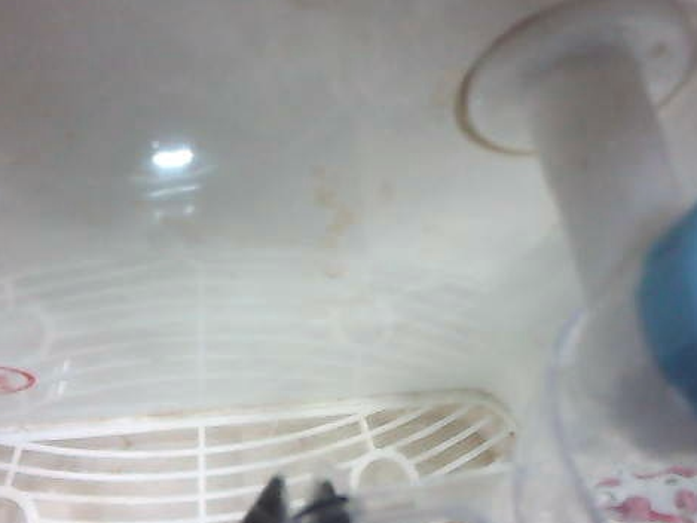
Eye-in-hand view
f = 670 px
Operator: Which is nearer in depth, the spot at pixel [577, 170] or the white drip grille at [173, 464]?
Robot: The spot at pixel [577, 170].
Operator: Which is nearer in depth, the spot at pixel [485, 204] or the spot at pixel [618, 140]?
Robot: The spot at pixel [618, 140].
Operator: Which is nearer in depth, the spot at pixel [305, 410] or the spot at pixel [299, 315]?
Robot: The spot at pixel [299, 315].
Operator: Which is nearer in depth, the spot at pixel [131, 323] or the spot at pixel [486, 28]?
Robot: The spot at pixel [486, 28].
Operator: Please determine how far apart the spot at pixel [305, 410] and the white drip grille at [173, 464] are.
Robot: 0.047 m.
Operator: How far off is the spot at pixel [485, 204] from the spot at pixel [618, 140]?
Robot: 0.032 m.
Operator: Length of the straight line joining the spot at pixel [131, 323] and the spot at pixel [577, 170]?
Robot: 0.104 m.
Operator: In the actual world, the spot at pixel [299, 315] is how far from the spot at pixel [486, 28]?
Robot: 0.096 m.
